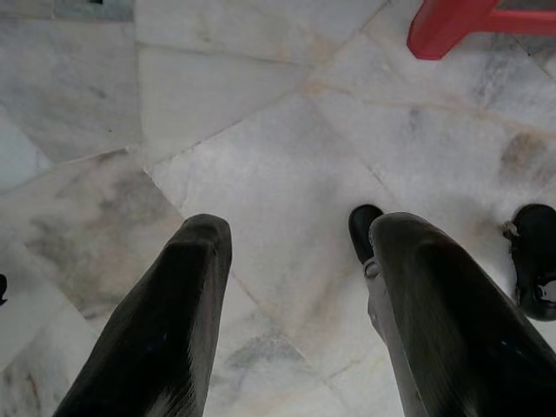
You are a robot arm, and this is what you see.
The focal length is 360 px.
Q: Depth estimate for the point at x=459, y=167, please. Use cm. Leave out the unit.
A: 62
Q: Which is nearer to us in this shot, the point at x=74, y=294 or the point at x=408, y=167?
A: point at x=408, y=167
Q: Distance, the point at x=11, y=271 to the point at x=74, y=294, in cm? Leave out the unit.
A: 15
